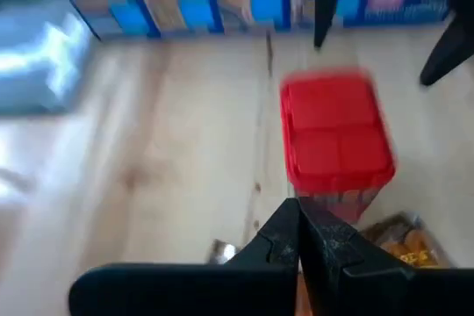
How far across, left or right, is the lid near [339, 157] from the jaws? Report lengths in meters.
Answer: Right 0.021 meters
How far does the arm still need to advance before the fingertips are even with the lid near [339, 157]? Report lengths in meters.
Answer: 0.019 meters
